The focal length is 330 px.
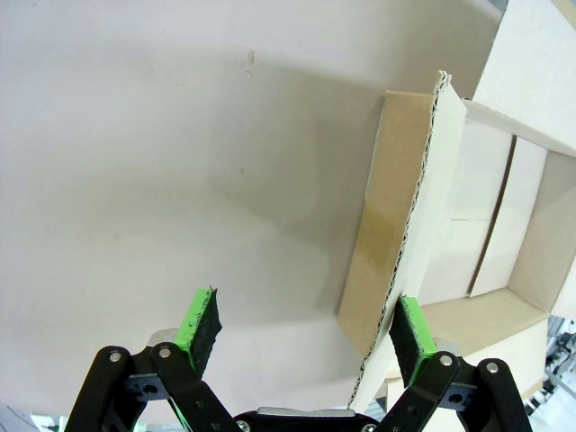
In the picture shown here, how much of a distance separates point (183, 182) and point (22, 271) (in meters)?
0.180

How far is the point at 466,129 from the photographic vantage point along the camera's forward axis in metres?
0.321

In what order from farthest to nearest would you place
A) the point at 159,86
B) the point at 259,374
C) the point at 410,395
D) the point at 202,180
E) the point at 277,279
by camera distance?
the point at 259,374, the point at 277,279, the point at 202,180, the point at 159,86, the point at 410,395

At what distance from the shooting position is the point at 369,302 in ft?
1.010

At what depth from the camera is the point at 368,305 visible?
0.308m

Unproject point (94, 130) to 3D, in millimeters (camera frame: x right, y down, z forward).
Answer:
(-149, -69, 214)

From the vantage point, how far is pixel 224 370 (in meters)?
0.340

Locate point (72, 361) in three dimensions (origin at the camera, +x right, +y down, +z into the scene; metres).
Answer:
(-0.233, 0.152, 0.275)

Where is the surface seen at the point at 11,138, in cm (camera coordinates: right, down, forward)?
(-22.3, -6.6, 18.8)

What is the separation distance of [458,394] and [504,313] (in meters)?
0.404

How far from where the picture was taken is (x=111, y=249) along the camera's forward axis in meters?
0.252

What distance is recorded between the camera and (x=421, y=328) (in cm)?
11.2

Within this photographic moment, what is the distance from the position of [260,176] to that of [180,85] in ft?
0.329

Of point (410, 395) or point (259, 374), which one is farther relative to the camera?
point (259, 374)

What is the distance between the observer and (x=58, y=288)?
0.805ft

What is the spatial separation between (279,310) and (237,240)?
3.70 inches

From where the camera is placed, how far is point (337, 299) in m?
0.351

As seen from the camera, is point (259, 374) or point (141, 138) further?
point (259, 374)

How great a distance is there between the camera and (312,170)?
28.5 centimetres

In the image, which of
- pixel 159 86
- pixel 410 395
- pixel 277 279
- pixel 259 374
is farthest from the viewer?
pixel 259 374

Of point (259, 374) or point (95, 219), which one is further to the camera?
point (259, 374)

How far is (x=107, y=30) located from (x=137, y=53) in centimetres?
3.2

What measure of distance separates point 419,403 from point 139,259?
0.826 feet
